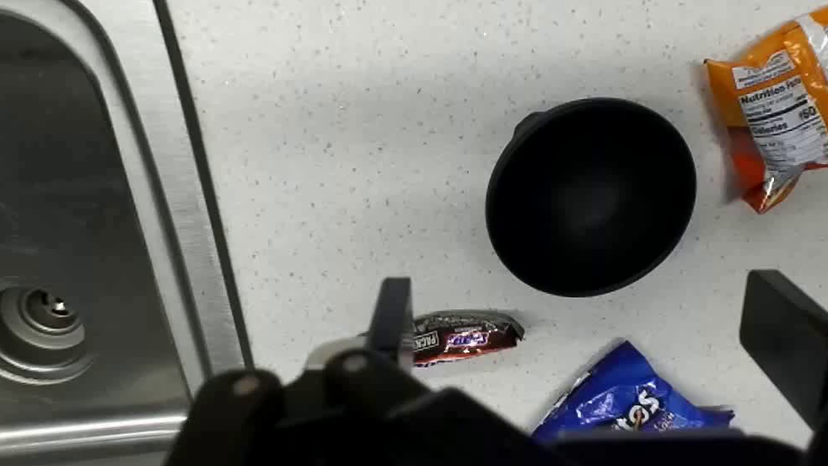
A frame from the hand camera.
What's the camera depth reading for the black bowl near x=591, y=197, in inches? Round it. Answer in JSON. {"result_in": 15}
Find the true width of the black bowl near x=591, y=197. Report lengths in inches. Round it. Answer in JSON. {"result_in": 5}
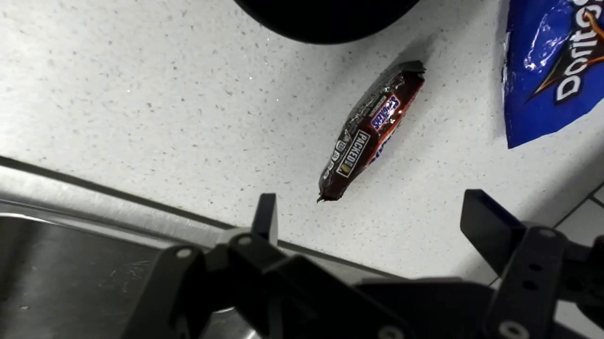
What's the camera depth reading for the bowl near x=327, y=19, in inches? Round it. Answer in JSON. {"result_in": 7}
